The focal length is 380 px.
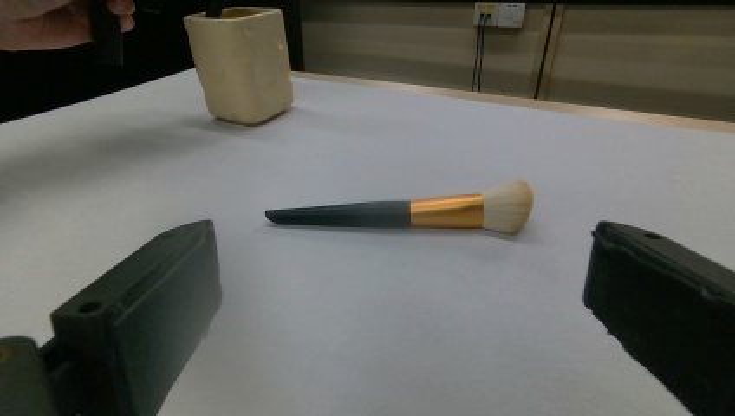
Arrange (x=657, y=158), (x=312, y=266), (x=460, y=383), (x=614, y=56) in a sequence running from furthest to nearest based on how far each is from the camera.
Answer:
(x=614, y=56) → (x=657, y=158) → (x=312, y=266) → (x=460, y=383)

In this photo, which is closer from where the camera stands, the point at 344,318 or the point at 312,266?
the point at 344,318

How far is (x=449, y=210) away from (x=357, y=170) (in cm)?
10.4

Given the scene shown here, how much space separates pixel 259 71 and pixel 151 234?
0.211 metres

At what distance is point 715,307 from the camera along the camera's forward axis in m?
0.060

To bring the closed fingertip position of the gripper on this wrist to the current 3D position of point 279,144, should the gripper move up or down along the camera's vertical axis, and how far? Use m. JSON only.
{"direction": "up", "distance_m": 0.068}

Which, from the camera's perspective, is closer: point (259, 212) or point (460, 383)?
point (460, 383)

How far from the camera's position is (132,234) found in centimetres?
25.8

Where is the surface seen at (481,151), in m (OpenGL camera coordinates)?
(0.103, 0.050, -0.340)

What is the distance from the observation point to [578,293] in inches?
7.75

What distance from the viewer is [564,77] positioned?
53.49 inches

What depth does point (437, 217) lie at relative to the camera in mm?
242

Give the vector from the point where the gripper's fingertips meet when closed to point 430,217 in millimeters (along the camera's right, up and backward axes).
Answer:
(32, 0, -130)

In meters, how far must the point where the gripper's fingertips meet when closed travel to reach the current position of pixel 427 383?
0.085

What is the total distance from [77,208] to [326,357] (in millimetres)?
244

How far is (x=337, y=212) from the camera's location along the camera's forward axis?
0.252 m

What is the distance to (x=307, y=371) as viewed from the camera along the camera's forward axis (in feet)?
0.546

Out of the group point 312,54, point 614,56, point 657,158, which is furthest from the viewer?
point 312,54

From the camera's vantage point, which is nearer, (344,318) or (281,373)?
(281,373)

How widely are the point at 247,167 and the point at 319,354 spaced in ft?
0.683

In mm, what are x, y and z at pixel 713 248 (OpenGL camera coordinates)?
(204, -24, -221)

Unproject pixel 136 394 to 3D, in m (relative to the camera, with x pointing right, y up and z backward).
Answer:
(-0.037, -0.030, -0.060)

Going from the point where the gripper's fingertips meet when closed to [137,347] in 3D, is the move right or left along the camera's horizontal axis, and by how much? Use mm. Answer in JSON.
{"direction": "left", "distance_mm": 46}

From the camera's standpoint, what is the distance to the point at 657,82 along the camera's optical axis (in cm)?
125.0

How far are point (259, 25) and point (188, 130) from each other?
0.138 metres

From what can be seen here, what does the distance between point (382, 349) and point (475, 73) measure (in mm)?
1475

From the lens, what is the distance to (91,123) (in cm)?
44.2
